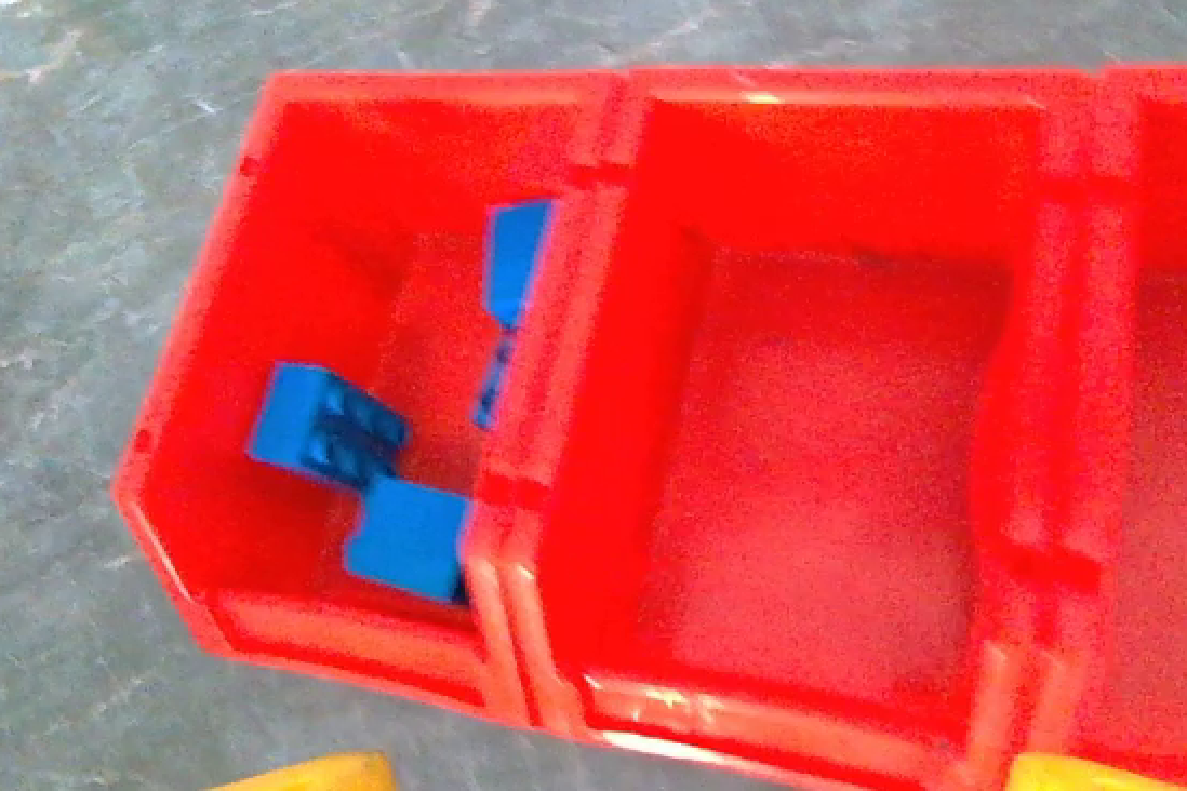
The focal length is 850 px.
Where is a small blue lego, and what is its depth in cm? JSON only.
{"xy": [323, 428], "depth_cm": 26.3}
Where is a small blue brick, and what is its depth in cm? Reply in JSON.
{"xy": [403, 547], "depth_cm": 25.7}
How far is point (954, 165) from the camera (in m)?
0.226
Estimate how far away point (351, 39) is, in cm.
37.6
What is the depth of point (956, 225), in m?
0.253
